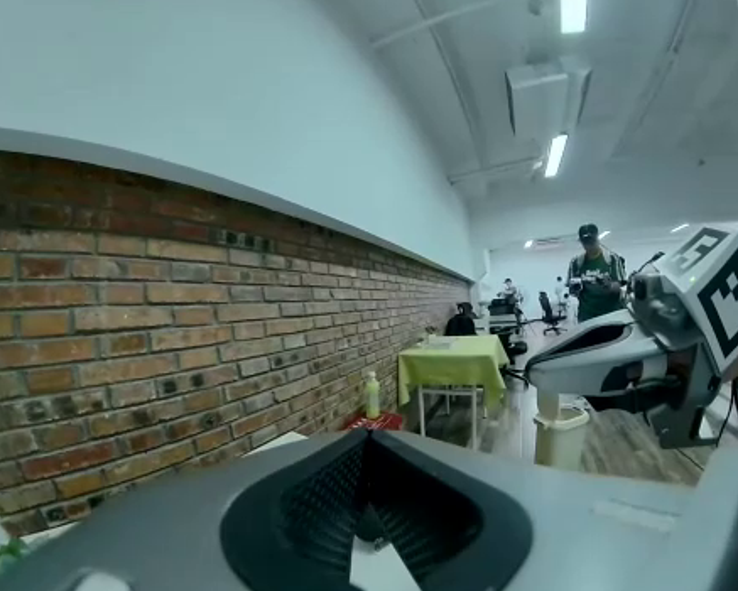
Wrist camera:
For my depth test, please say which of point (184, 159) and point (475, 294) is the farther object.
Point (475, 294).
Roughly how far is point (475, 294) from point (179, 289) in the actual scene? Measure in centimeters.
436.0 cm.
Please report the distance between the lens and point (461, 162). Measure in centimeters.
323.4 cm.
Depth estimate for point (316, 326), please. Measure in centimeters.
100.4 cm.
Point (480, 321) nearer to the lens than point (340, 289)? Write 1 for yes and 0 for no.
0
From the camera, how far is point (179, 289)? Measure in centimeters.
56.4 cm.
